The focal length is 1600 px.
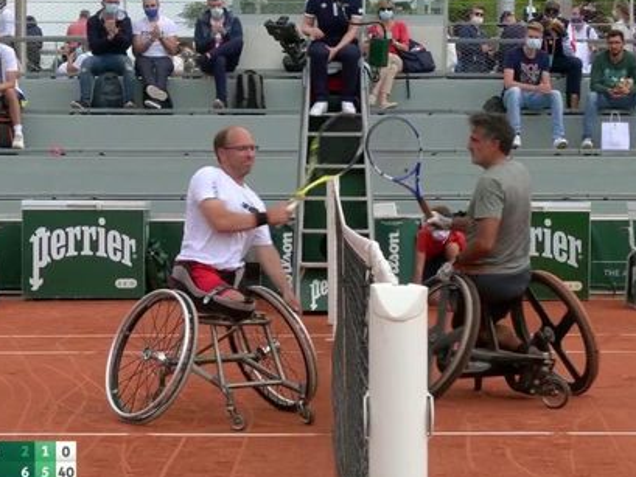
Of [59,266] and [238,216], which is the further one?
[59,266]

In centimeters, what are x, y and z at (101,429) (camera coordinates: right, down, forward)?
(-123, 108, 911)

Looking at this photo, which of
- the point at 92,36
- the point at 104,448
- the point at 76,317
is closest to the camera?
the point at 104,448

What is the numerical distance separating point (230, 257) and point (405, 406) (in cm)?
526

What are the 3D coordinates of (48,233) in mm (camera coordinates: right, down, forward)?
(-2740, -48, 16364)

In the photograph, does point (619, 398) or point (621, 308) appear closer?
point (619, 398)

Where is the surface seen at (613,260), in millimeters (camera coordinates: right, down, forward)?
(3142, 232, 16949)

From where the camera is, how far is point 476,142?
32.4ft

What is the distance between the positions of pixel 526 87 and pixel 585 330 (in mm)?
10376

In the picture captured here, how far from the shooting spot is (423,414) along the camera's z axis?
410 cm

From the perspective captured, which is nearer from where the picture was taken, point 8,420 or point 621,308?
point 8,420

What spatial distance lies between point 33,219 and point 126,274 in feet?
3.60

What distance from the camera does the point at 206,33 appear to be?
2045 centimetres

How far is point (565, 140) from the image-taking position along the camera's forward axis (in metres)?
19.4

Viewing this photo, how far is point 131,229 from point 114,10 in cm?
472

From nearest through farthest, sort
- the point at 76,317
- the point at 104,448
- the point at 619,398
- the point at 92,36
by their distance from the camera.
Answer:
the point at 104,448 < the point at 619,398 < the point at 76,317 < the point at 92,36

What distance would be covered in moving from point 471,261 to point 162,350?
1.97m

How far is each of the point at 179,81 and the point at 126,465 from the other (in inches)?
518

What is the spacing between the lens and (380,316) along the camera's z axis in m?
4.17

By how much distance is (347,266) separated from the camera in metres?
7.51

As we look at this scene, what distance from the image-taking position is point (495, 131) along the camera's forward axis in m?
9.83

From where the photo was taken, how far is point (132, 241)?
53.5 feet

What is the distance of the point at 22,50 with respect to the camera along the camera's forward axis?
22.9m
